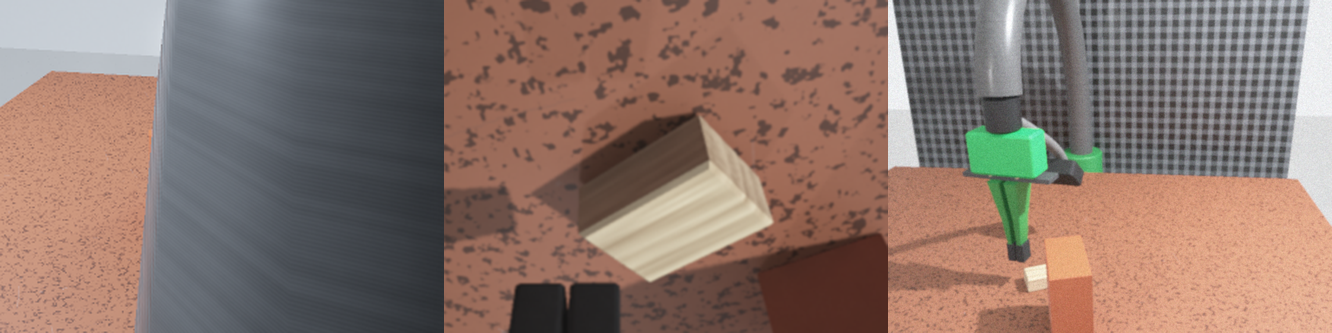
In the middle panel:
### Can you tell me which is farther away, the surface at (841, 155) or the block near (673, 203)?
the surface at (841, 155)

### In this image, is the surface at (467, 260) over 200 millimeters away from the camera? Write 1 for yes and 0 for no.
0

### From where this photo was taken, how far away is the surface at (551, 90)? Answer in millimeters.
approximately 116 millimeters

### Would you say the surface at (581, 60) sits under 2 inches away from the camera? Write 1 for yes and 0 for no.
0

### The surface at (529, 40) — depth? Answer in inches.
approximately 4.2 inches

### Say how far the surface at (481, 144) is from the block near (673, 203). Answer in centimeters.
approximately 4.9 centimeters

